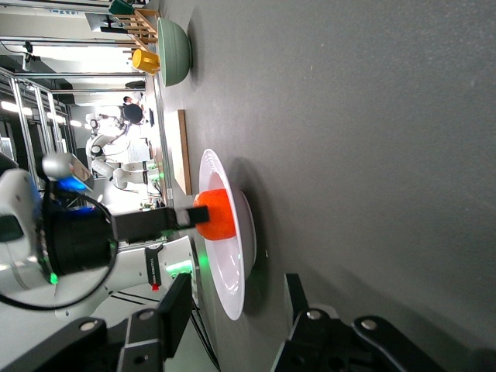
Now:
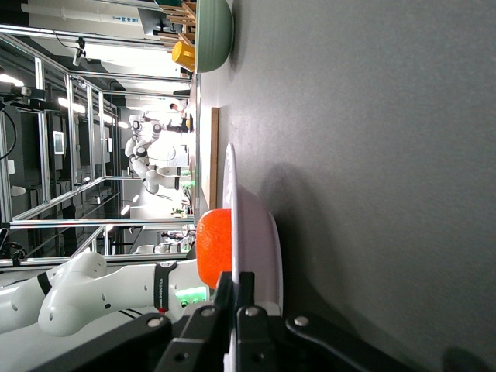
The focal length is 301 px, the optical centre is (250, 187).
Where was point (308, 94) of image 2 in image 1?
[247, 115]
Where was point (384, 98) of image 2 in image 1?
[276, 125]
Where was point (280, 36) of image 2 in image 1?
[227, 74]
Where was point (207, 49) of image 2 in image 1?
[172, 69]
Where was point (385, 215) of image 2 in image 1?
[281, 176]
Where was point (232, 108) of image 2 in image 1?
[197, 112]
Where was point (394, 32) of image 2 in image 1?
[276, 97]
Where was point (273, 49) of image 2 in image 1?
[224, 80]
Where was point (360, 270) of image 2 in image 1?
[277, 203]
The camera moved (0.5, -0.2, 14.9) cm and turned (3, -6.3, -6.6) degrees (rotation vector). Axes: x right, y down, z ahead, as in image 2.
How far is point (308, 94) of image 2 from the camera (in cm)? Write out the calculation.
Same point in image 1: (247, 115)
Lens distortion: small
Without the rotation = (247, 115) rotated by (-3, 6.3, 6.6) degrees = (287, 133)
Disparity in y = 133 - 94 = 39 px
Pixels from centre = 133 - 187 = -54 px
Depth = (focal length × move down - pixels from centre × move ahead) / disparity = (301 × (-0.2) - (-54) × 14.9) / 39 = (-60.2 - (-804.6)) / 39 = 744.4 / 39 = 19.1 cm
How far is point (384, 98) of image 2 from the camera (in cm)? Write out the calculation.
Same point in image 1: (276, 125)
Lens distortion: small
Without the rotation = (276, 125) rotated by (-3, 6.3, 6.6) degrees = (315, 146)
Disparity in x = 315 - 384 = -69 px
Pixels from centre = 315 - 250 = 65 px
Depth = (focal length × move right - pixels from centre × move ahead) / disparity = (301 × 0.5 - 65 × 14.9) / (-69) = (150.5 - 968.5) / (-69) = -818 / (-69) = 11.9 cm
